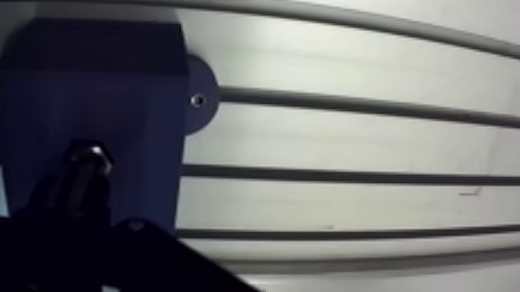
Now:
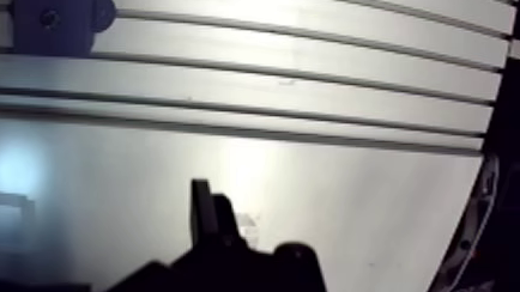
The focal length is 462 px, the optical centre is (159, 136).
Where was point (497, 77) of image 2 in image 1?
out of view
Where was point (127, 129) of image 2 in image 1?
hidden
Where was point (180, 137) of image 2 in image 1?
[306, 282]
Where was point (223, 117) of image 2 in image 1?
[372, 247]
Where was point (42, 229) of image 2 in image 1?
out of view
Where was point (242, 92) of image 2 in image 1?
[408, 212]
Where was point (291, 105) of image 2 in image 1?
[466, 222]
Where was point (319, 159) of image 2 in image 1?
[478, 282]
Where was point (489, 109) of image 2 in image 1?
out of view
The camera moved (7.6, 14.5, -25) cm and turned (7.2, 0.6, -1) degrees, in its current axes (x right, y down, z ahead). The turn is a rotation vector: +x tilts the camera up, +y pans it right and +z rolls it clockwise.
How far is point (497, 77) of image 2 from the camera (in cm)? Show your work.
Match in image 1: out of view, so can't triangulate
Depth by eye ≈ 51.9 cm
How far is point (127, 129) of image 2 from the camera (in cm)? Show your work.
Match in image 1: hidden, so can't triangulate
Depth by eye ≈ 54.0 cm
